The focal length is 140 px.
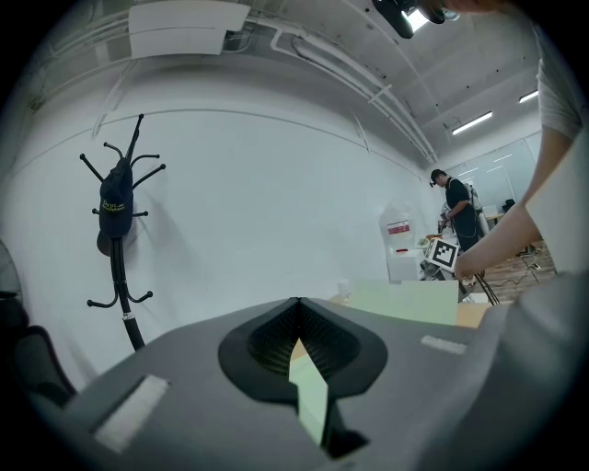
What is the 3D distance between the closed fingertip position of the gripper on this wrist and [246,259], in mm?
603

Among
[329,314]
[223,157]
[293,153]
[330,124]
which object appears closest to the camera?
[329,314]

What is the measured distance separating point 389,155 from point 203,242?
8.621 ft

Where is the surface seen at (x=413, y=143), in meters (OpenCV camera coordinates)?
(2.582, -1.949, 2.197)

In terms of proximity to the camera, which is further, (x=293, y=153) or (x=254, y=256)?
(x=293, y=153)

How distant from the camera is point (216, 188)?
641 mm

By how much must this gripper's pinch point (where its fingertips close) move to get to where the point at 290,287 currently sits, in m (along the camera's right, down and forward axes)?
(-0.040, 0.249, 0.617)

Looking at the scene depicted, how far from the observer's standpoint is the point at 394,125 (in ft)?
6.439

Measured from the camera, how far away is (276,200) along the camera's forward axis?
30.92 inches

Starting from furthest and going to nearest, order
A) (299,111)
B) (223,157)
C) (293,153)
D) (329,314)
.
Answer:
(299,111)
(293,153)
(223,157)
(329,314)

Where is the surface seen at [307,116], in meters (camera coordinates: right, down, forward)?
(0.110, -1.098, 1.086)

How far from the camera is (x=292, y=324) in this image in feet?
0.313

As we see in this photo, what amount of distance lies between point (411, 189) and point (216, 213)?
294.2cm

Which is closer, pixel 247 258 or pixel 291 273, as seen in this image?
pixel 247 258

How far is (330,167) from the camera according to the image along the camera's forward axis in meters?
1.058

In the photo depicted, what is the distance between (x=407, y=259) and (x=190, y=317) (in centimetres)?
153.7

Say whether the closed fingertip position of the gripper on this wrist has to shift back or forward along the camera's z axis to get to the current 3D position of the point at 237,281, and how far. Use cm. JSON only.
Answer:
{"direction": "forward", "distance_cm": 50.4}

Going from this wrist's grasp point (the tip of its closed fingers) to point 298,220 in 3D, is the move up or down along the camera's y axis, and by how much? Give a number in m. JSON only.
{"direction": "up", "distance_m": 0.126}

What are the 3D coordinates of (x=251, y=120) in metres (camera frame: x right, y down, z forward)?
(-0.314, -0.788, 0.802)

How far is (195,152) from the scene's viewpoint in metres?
0.607

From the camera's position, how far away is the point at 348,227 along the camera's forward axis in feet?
3.337

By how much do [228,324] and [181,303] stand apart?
26.62 inches

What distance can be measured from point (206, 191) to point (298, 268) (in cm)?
63.7

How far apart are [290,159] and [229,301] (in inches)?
36.23

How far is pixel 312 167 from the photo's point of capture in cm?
96.4

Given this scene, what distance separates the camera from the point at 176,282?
0.484m

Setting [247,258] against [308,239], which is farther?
[308,239]
